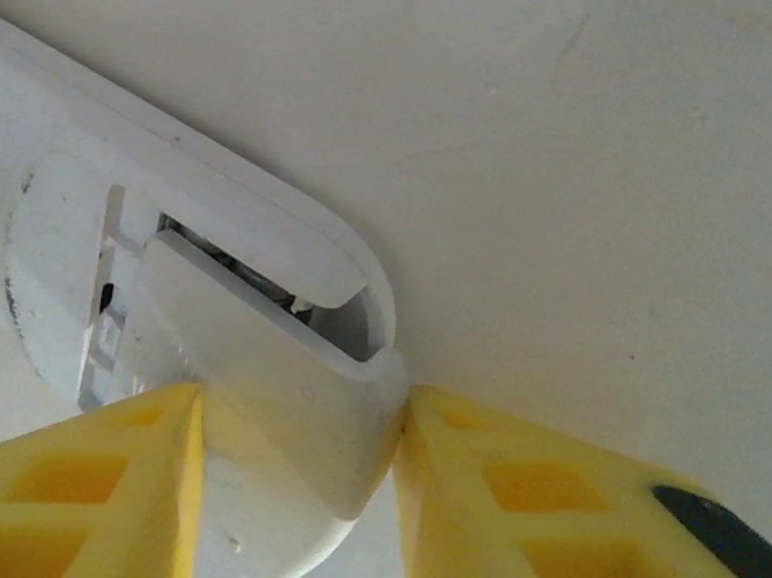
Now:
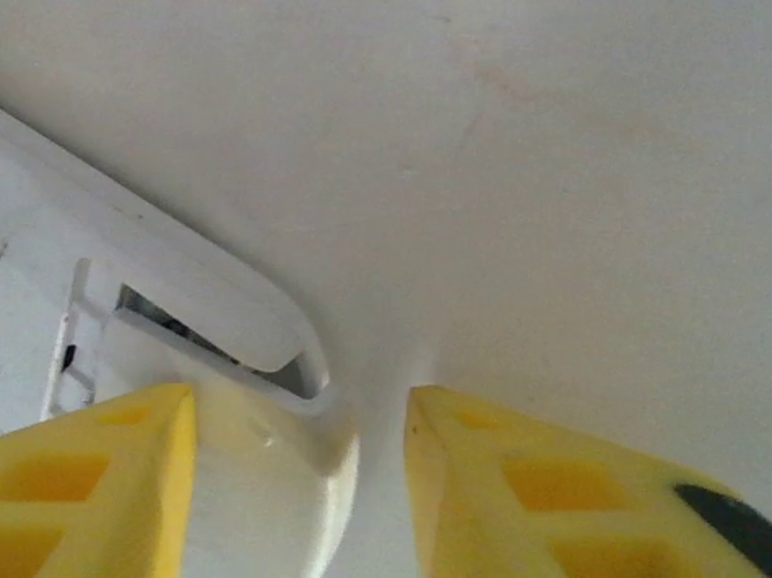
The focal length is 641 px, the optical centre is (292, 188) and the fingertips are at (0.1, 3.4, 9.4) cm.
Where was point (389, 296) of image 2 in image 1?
[466, 237]
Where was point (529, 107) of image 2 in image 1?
[651, 5]
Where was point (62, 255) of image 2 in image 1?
[93, 184]
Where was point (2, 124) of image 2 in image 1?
[21, 43]
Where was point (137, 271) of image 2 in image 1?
[176, 199]
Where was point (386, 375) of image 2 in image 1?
[458, 329]
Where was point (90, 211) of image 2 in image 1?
[123, 138]
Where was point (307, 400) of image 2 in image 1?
[361, 362]
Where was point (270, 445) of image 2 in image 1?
[312, 412]
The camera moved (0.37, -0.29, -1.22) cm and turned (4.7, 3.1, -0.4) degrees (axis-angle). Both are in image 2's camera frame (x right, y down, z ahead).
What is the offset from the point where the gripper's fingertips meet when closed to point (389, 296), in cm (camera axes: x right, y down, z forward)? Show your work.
Match in image 1: (466, 237)
Lens distortion: small
With the camera's turn undone = (466, 237) rotated by (-4.7, -3.1, 0.4) degrees = (430, 290)
Shift in x = 430 - 389 = 41 px
Pixels from centre = 430 - 292 = 138 px
Depth = (focal length × move right - pixels from centre × move ahead) / shift = (641 × 0.37 - 138 × (-1.22)) / 41 = (237.17 - (-168.36)) / 41 = 405.53 / 41 = 9.9 cm
Right of the camera = (x - centre x) × depth / focal length = (389 - 292) × 9.9 / 641 = 1.5 cm
Down from the camera = (y - centre y) × depth / focal length = (296 - 188) × 9.9 / 641 = 1.7 cm
From the fingertips = (right, down, depth) - fingertips = (1.5, 1.7, 9.9) - (0.1, 3.4, 9.4) = (1.4, -1.7, 0.5) cm
Would the fingertips close on that exact spot? maybe
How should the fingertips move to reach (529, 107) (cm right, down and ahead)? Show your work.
Match in image 1: (651, 5)
Lens distortion: small
With the camera's turn undone = (651, 5) rotated by (-4.7, -3.1, 0.4) degrees = (601, 67)
Shift in x = 601 - 529 = 72 px
Pixels from centre = 601 - 292 = 309 px
Depth = (focal length × move right - pixels from centre × move ahead) / shift = (641 × 0.37 - 309 × (-1.22)) / 72 = (237.17 - (-376.98)) / 72 = 614.15 / 72 = 8.5 cm
Right of the camera = (x - centre x) × depth / focal length = (529 - 292) × 8.5 / 641 = 3.1 cm
Down from the camera = (y - centre y) × depth / focal length = (107 - 188) × 8.5 / 641 = -1.1 cm
From the fingertips = (right, down, depth) - fingertips = (3.1, -1.1, 8.5) - (0.1, 3.4, 9.4) = (3.0, -4.5, -0.9) cm
Would the fingertips close on that exact spot? no
